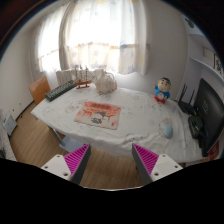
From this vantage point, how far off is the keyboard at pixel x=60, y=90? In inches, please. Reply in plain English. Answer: In this image, the depth of the keyboard at pixel x=60, y=90 is roughly 26.8 inches.
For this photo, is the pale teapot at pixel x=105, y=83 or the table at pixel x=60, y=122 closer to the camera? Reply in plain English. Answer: Between the pale teapot at pixel x=105, y=83 and the table at pixel x=60, y=122, the one that comes first in depth is the table.
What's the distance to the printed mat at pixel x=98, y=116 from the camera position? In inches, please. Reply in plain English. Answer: The distance from the camera to the printed mat at pixel x=98, y=116 is 20.6 inches.
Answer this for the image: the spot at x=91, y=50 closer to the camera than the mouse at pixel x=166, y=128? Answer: No.
